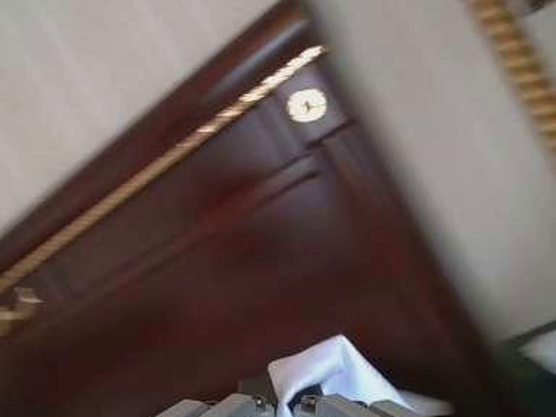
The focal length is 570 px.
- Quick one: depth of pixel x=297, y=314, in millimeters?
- 914 mm
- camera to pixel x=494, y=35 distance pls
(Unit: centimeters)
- 76.7 cm
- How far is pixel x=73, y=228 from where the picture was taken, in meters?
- 1.030 m
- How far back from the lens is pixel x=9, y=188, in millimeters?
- 1146 mm
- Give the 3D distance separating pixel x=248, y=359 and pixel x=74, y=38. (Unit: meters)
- 0.640 m
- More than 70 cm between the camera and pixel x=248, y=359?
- yes
